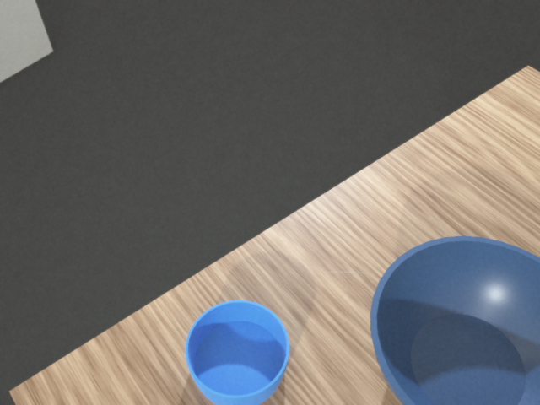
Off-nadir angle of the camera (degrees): 39
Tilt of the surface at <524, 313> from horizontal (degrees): 49
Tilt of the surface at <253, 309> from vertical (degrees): 4
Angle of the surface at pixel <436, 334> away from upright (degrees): 89
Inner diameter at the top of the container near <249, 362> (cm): 5
